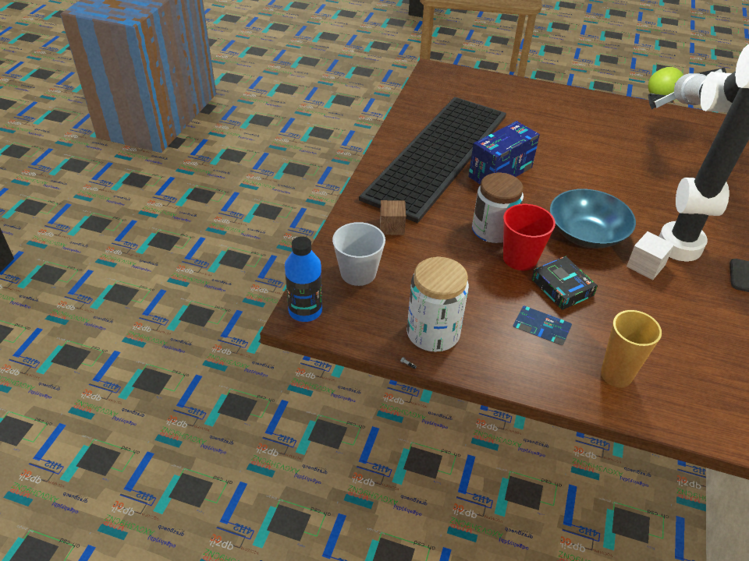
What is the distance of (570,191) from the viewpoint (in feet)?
4.498

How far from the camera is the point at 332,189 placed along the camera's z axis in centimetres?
252.6

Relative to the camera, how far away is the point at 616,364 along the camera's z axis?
1.065 metres

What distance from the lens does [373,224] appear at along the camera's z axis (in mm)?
1357

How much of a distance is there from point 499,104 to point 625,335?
76.4 centimetres

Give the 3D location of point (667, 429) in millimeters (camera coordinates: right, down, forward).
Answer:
(429, 219, 1050)

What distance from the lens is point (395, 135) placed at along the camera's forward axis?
61.66 inches

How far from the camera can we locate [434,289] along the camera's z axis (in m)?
1.050

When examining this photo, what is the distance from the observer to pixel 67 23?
93.51 inches

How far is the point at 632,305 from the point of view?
4.019ft

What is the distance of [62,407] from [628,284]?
142.7 centimetres

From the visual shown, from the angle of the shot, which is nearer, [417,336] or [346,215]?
[417,336]

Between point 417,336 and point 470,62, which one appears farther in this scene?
point 470,62

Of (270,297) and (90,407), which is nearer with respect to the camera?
(90,407)

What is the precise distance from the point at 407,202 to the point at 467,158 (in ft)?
0.661

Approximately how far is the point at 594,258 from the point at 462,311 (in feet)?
1.151

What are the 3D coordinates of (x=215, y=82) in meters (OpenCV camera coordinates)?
(-0.669, -0.836, 3.017)
